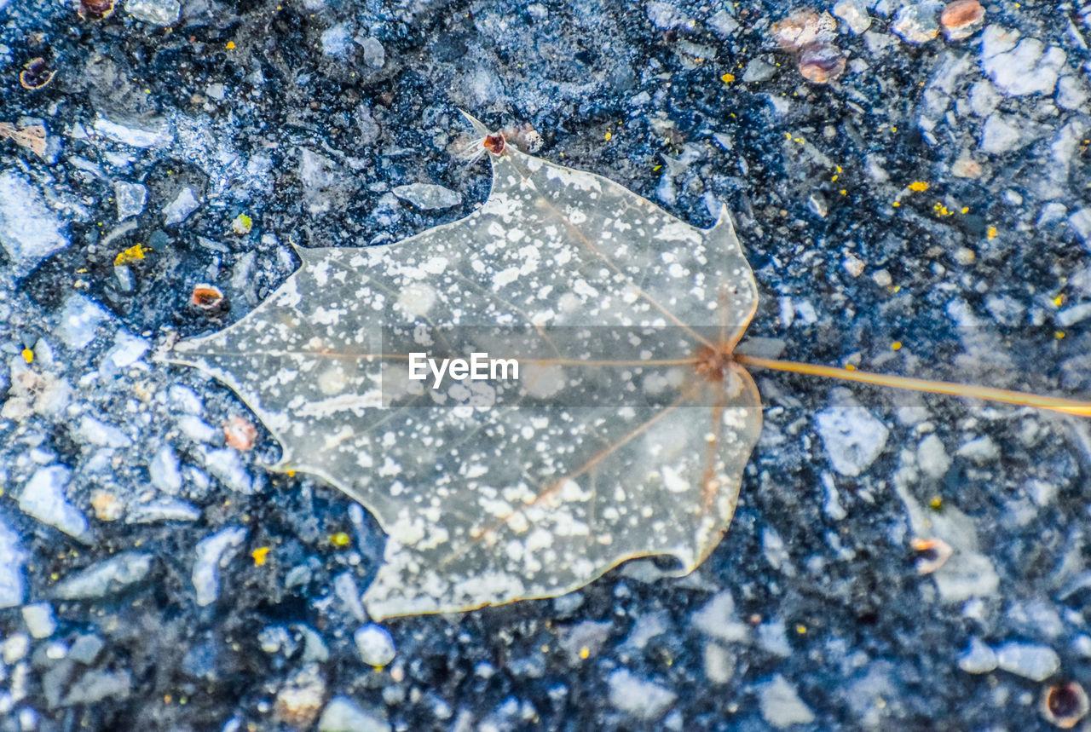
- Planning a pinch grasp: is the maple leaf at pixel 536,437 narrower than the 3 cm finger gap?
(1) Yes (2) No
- 2
